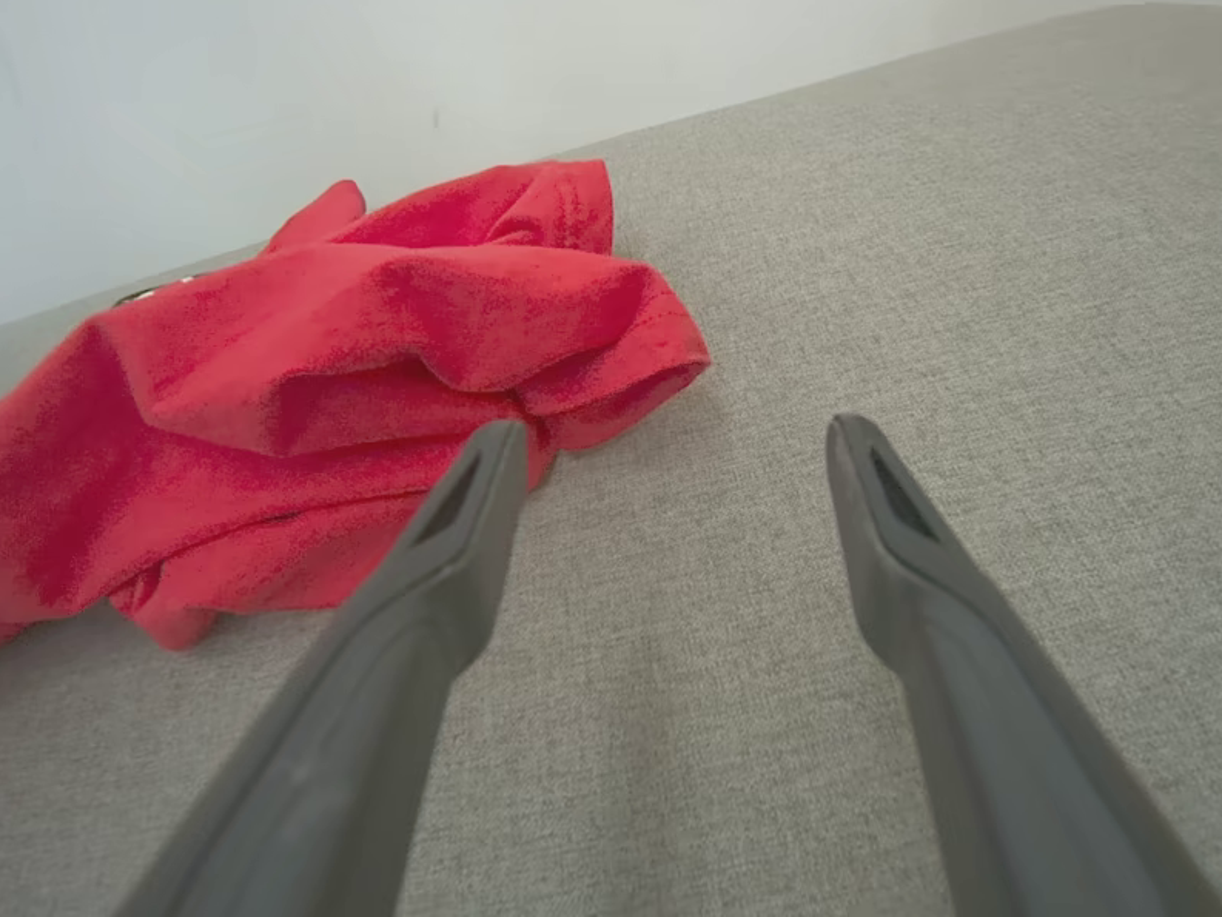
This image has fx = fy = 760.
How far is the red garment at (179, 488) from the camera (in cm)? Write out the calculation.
Physical size ≈ 7.6 cm
Opposite edges: (89, 320), (247, 613)
Apparent size = √((247 − 89)² + (613 − 320)²) = 333 px
Depth = focal length × physical size / apparent size = 760 × 7.6 / 333 = 17.3 cm
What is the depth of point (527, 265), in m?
0.18
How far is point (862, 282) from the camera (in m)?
0.24
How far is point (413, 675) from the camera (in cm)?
7.4
